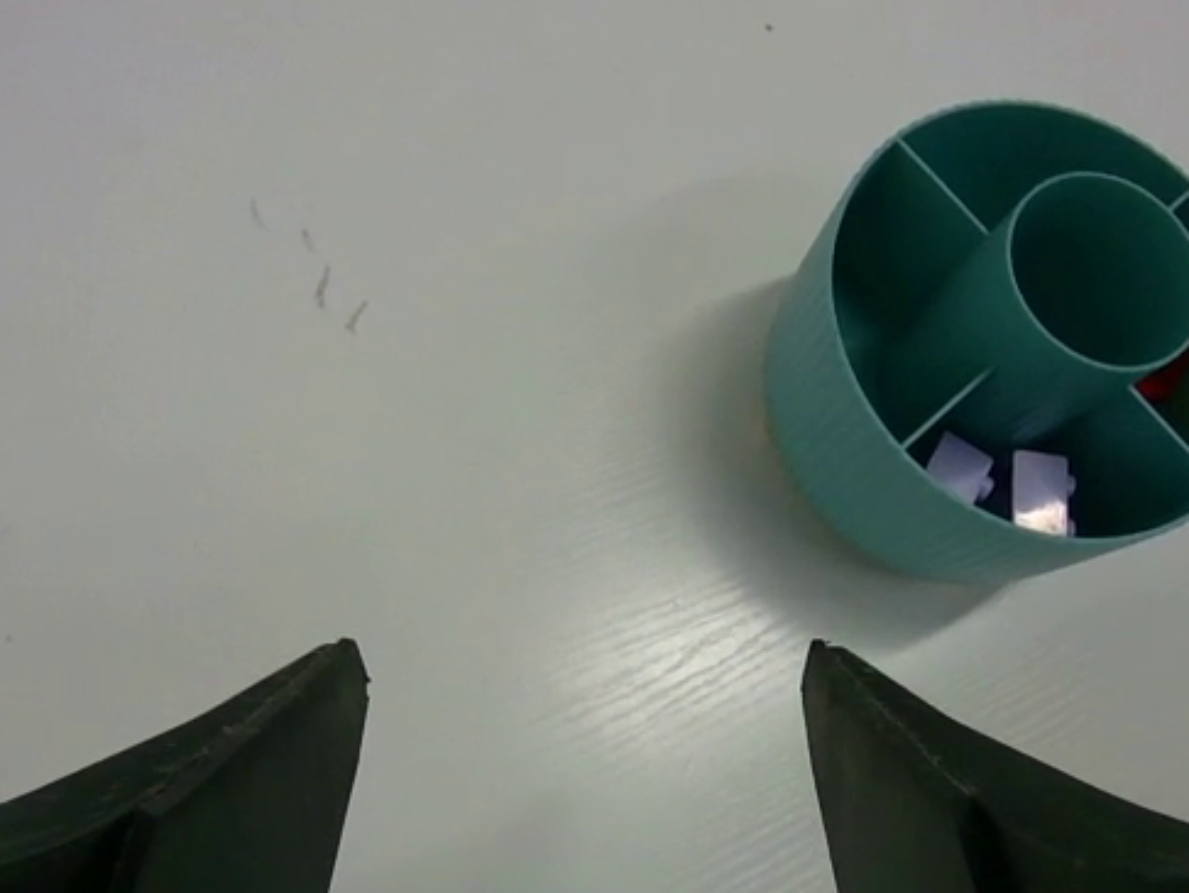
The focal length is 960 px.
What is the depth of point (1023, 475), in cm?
31.7
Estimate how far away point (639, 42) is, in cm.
40.7
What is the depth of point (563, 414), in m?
0.36
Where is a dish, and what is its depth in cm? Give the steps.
Position in the image: (811, 377)
Endpoints: (931, 115), (1085, 559)
Apparent size = √((1085 - 931)² + (559 - 115)²) = 470 px
Physical size ≈ 14.9 cm
Depth = focal length × physical size / apparent size = 960 × 14.9 / 470 = 30.4 cm
